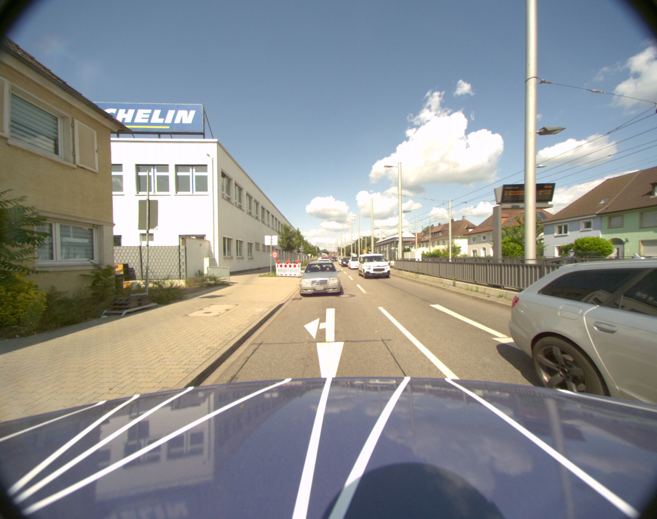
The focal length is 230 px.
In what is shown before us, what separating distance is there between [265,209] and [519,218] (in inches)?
1492

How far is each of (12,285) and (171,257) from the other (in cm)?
999

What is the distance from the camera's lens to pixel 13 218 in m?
4.98

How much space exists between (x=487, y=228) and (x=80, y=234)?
55005 mm

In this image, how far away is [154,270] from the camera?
45.4 ft

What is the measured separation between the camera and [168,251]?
1382cm

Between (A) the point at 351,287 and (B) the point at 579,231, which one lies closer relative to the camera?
(A) the point at 351,287

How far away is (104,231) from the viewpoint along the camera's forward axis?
757 cm

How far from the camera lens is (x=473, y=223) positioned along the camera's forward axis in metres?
58.6

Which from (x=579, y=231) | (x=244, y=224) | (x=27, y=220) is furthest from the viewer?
(x=579, y=231)

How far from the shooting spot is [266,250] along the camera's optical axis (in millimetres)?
31782

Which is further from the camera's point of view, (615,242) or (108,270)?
(615,242)

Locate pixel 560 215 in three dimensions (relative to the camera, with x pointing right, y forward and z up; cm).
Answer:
(3171, 3171, 637)

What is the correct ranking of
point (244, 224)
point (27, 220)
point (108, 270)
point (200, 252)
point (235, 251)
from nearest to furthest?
point (27, 220) < point (108, 270) < point (200, 252) < point (235, 251) < point (244, 224)

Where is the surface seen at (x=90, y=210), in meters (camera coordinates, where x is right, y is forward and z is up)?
(-7.37, 7.12, 1.59)

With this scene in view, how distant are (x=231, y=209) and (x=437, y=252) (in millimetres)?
48953

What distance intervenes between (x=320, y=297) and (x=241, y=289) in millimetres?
4497

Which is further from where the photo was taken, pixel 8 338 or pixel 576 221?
pixel 576 221

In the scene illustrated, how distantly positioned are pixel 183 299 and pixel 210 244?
30.8 ft

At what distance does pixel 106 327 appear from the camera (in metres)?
5.33

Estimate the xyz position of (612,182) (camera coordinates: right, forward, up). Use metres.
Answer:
(35.55, 29.06, 10.04)

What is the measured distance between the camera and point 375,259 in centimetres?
1847

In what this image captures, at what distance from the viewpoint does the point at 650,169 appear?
25.9 meters
